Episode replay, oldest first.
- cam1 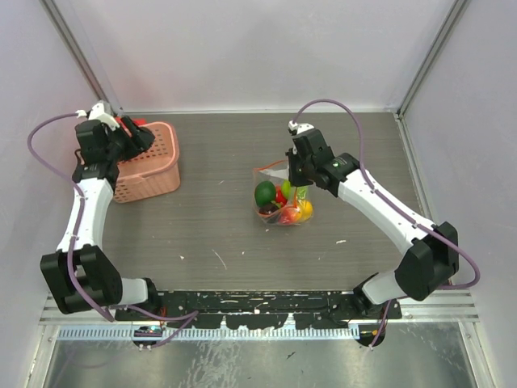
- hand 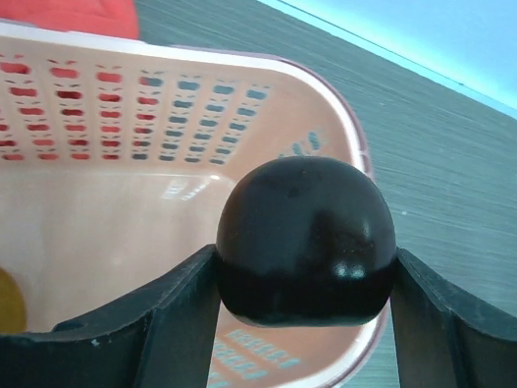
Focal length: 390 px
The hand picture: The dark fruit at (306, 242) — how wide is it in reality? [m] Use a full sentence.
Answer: The real width of the dark fruit at (306, 242) is roughly 0.060 m.
